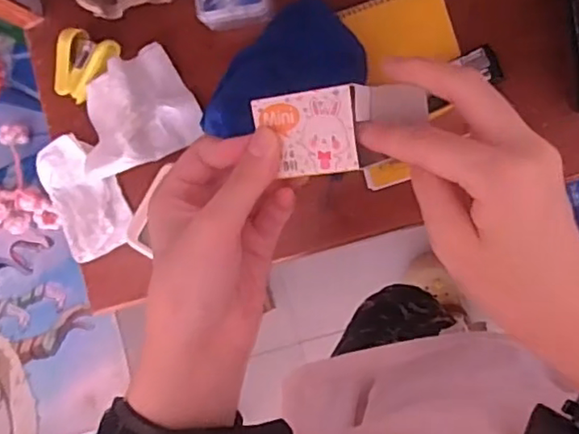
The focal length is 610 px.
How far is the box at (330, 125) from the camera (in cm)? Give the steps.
Edge pixels: (255, 126), (427, 98)
True span ≈ 8.0 cm
Span in pixels = √((427 - 255)² + (126 - 98)²) = 174 px
Depth = focal length × true span / span in pixels = 610 × 8.0 / 174 = 28.0 cm
